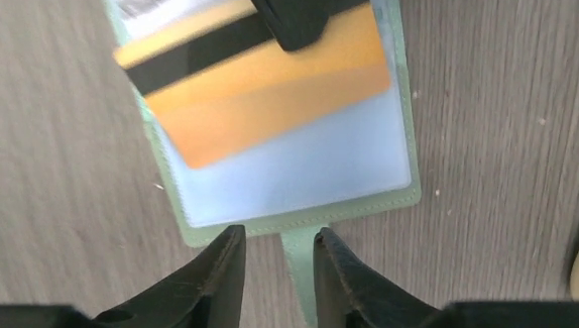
[request] how far away is the green snap strap @ (299,275) from the camera in this shot
[cm] Format: JSON
[reply] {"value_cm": 20.0}
[request] Determine the distance from the green snap strap @ (299,275) to the tan-gold credit card @ (265,88). [cm] Format: JSON
[reply] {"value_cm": 9.0}
[request] Work out how far the tan-gold credit card @ (265,88) is from the camera's viewpoint. [cm] Format: JSON
[reply] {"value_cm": 15.8}
[request] More than 10 centimetres between the camera and the point at (72,156)? Format: JSON
[reply] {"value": true}
[request] Would you say the point at (286,78) sits under 30 centimetres away from the camera? Format: JSON
[reply] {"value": true}
[request] From the camera, how far is the point at (217,168) in cm? Format: JSON
[reply] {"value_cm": 17.2}
[request] What's the distance to the point at (433,300) from the camera position in cm? Format: JSON
[reply] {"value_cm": 20.8}
[request] Tell me how far it is between the point at (329,179) and the point at (251,26). [cm] Format: JSON
[reply] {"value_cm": 6.5}
